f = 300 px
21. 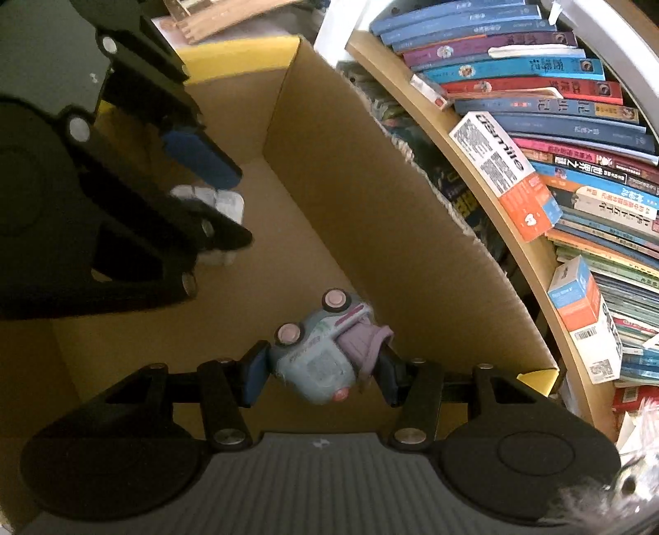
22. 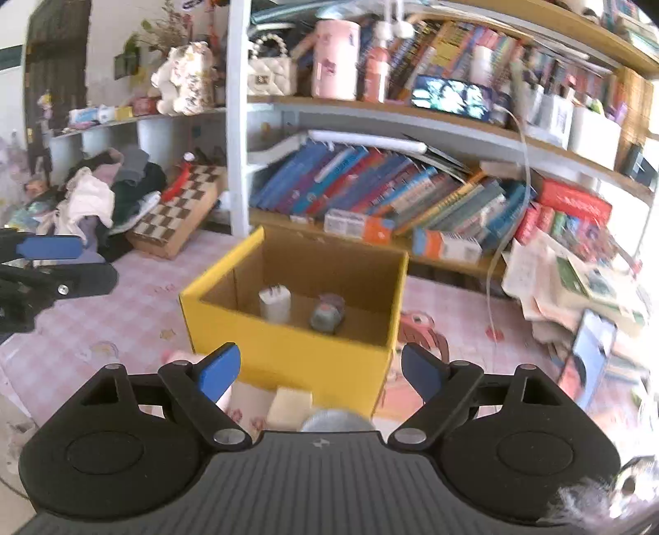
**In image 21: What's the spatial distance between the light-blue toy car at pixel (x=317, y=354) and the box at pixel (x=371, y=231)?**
8.1 cm.

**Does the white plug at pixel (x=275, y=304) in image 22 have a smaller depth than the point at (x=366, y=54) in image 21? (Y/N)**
N.

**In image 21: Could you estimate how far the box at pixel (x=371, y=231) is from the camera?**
17.4 cm.

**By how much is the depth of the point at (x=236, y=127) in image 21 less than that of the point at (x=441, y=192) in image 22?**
41.0 cm.

